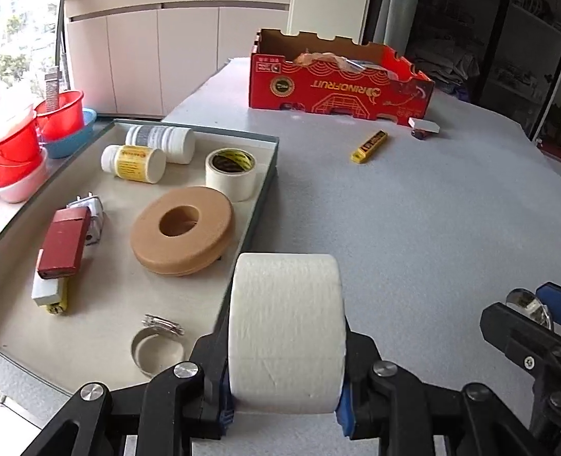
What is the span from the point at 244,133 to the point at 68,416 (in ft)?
1.016

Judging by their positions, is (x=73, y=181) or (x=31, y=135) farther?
(x=31, y=135)

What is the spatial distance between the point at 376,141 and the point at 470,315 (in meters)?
0.265

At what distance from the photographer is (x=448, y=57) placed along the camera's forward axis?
1.004m

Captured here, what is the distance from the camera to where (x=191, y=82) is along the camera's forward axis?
128.3cm

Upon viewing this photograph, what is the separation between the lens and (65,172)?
0.262 metres

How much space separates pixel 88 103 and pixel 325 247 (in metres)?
1.731

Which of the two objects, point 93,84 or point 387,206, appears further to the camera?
point 93,84

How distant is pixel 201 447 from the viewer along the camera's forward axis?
14.5cm

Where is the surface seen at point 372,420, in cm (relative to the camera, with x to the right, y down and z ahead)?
(2.2, 4.7, 6.5)

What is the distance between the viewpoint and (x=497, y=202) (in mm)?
355

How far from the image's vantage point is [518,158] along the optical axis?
47.5 cm

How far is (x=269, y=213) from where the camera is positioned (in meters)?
0.293

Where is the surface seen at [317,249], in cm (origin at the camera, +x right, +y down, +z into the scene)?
(3.1, 1.8, 26.6)

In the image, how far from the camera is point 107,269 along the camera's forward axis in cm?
21.9

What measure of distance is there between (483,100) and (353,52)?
1156 millimetres

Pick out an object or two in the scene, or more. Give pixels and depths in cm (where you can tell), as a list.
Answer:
- red carton (332, 90): 44.1 cm
- red box (64, 241): 19.6 cm
- yellow knife (369, 147): 39.1 cm
- tan ring (183, 230)
- masking tape roll (232, 172)
- white tape roll (287, 326): 7.7 cm

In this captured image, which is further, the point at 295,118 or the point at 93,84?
the point at 93,84
